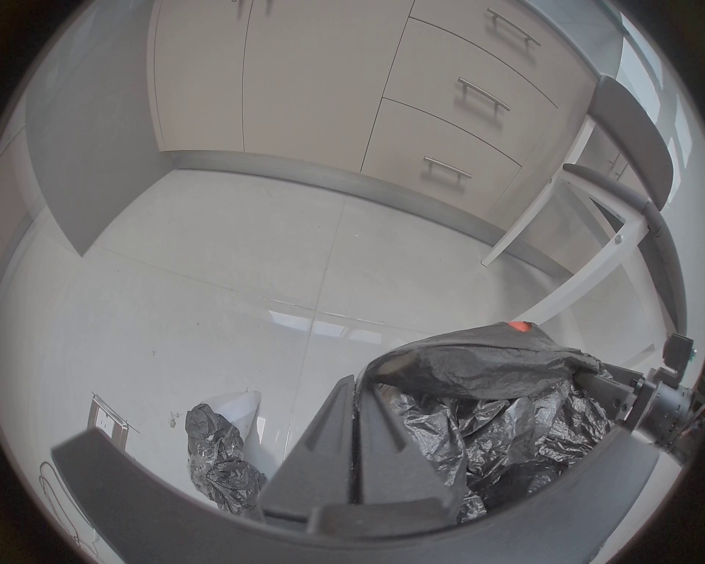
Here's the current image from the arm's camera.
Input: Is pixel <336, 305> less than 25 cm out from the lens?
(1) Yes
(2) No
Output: (2) No
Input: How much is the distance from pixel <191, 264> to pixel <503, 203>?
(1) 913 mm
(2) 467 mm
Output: (1) 913 mm
